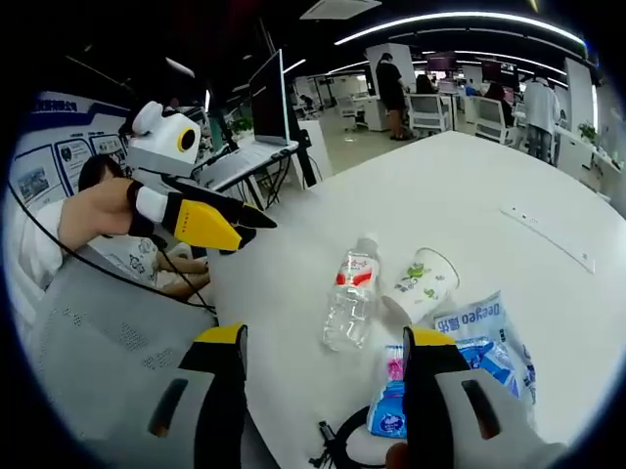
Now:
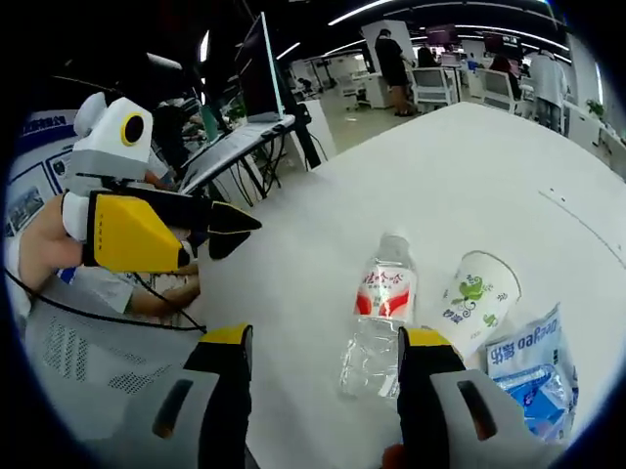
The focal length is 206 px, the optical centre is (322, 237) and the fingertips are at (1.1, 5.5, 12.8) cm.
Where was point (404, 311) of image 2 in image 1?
[368, 284]
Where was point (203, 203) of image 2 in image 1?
[237, 204]
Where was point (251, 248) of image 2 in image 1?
[254, 248]
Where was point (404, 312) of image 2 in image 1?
[368, 284]
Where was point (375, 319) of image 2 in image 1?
[347, 287]
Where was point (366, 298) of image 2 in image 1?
[342, 275]
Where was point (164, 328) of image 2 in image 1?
[180, 303]
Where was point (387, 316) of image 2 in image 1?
[355, 286]
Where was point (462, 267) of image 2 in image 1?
[413, 259]
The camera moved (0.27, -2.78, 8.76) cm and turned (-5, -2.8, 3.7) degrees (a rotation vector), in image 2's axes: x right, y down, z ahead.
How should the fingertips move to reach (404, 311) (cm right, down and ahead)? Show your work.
Same point in image 1: (368, 284)
Lens distortion: too large to triangulate
Depth ≈ 14.4 cm
Right of the camera ≈ 6.4 cm
Down from the camera ≈ 5.8 cm
From the fingertips = (right, down, depth) - fingertips = (6.4, 5.8, 14.4) - (1.1, 5.5, 12.8) = (5.3, 0.3, 1.6) cm
Between the fingers? no
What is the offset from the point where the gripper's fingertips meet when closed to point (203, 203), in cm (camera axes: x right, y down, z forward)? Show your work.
Same point in image 1: (237, 204)
Lens distortion: too large to triangulate
Depth ≈ 15.1 cm
Right of the camera ≈ -10.0 cm
Down from the camera ≈ -2.8 cm
From the fingertips = (right, down, depth) - fingertips = (-10.0, -2.8, 15.1) - (1.1, 5.5, 12.8) = (-11.1, -8.3, 2.3) cm
Between the fingers? no
